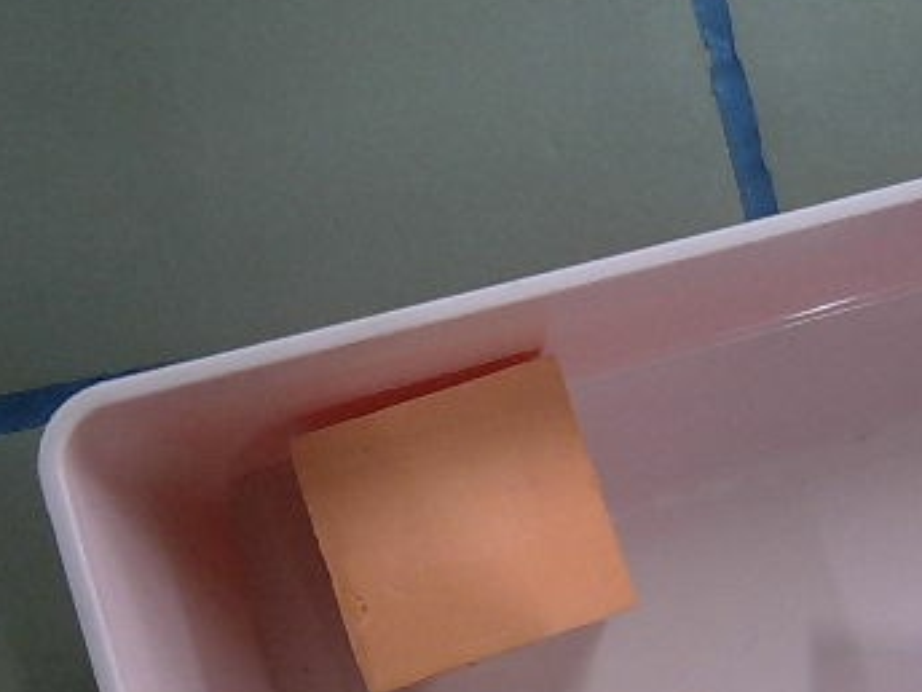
How far does the orange block at pixel (459,516) lie from the point of view of this shot? [centimetres] Leave out the unit.
27.5
In this image, is the orange block at pixel (459,516) narrower than 4cm?
Nope
